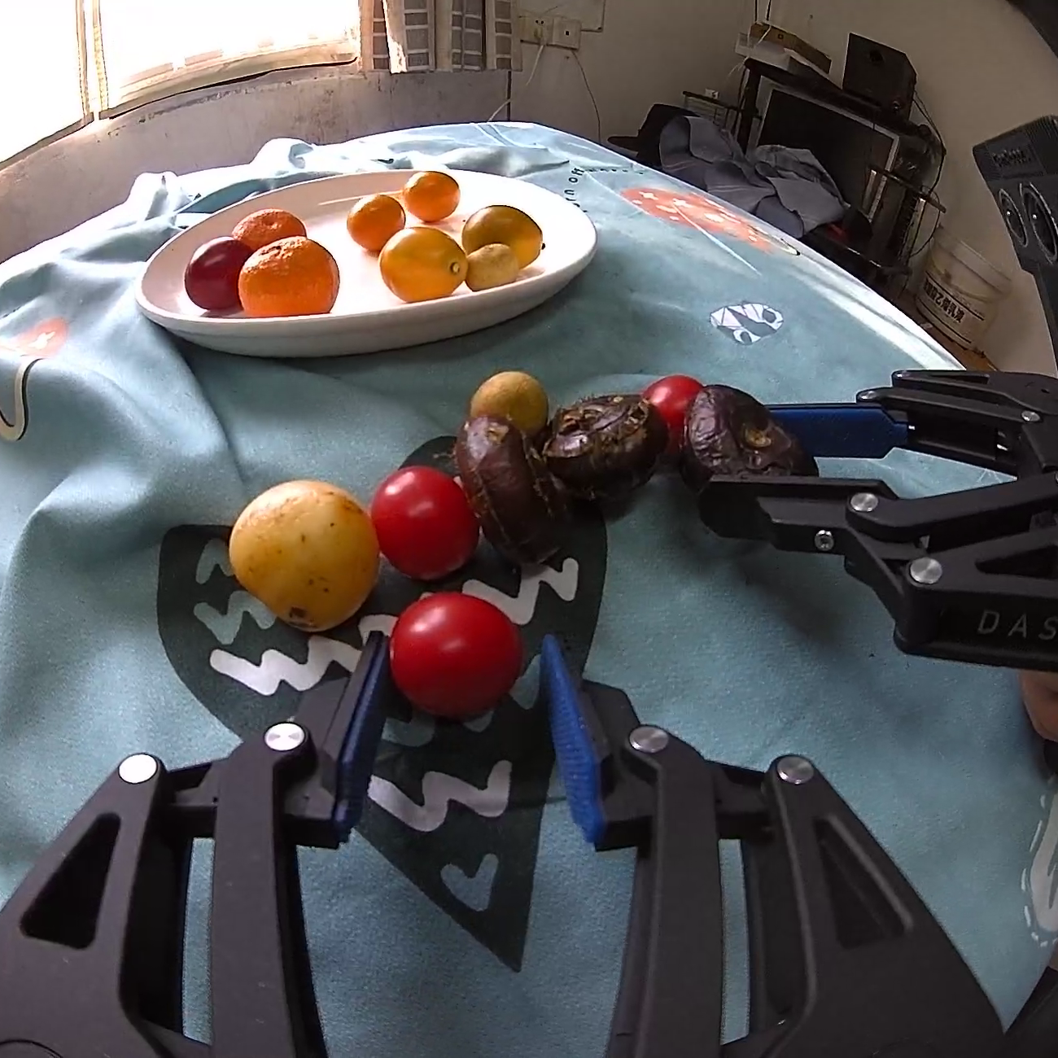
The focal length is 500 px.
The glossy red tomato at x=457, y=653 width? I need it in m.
The glossy red tomato at x=457, y=653: about 0.030 metres.
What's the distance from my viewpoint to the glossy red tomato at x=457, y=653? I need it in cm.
Somewhere near 10.3 centimetres.
